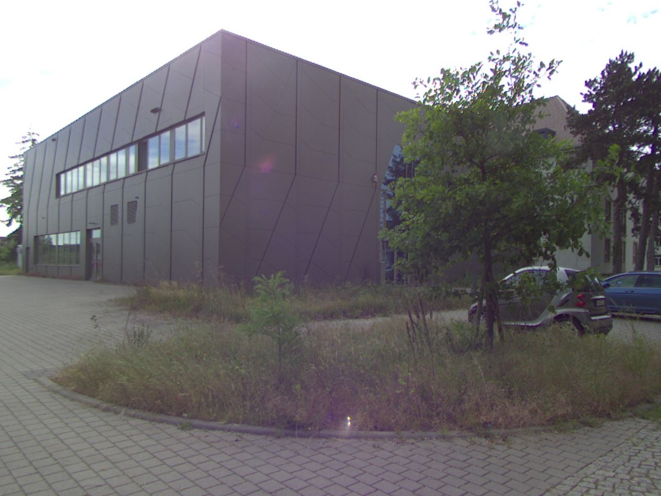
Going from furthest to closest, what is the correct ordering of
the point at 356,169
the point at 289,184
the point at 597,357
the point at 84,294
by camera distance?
1. the point at 356,169
2. the point at 289,184
3. the point at 84,294
4. the point at 597,357

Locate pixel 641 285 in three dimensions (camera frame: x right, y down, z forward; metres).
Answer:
(9.33, 1.11, 16.41)

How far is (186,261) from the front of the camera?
21.2 m

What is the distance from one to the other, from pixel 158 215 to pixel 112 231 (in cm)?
540

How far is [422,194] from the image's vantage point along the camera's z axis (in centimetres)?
755

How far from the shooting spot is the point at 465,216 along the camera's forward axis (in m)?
8.06

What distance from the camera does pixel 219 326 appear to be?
20.6 ft

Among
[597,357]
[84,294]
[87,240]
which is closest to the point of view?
[597,357]

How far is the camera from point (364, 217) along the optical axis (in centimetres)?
2557

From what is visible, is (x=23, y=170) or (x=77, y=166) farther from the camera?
(x=23, y=170)

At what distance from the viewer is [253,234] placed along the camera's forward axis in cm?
2066

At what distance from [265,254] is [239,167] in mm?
3571

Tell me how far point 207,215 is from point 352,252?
7.85 m

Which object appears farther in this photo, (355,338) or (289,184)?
(289,184)

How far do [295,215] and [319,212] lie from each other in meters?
1.54

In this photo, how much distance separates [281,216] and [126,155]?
33.4 feet

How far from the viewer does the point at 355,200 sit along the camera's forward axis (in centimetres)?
2518

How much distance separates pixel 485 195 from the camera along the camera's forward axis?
8.04m

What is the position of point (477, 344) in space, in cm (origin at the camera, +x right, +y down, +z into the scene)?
(237, 150, 851)

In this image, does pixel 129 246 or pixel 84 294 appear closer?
pixel 84 294

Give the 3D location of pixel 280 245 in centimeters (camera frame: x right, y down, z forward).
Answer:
(-215, -12, 2166)

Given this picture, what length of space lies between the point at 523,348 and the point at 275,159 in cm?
1534

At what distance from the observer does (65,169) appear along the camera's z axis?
3317 cm
